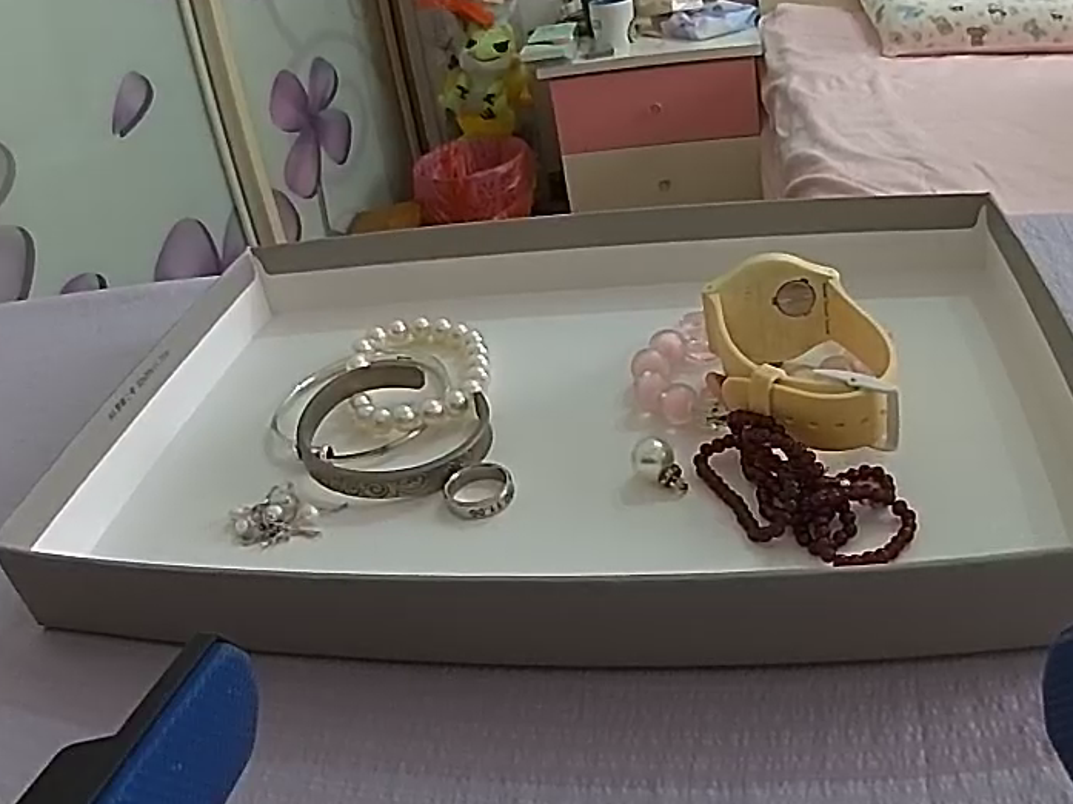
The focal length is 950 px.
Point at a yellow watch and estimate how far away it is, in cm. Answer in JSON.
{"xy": [770, 311], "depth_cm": 31.5}
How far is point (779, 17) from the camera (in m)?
1.971
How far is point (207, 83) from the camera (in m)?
1.395
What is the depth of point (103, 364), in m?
0.406
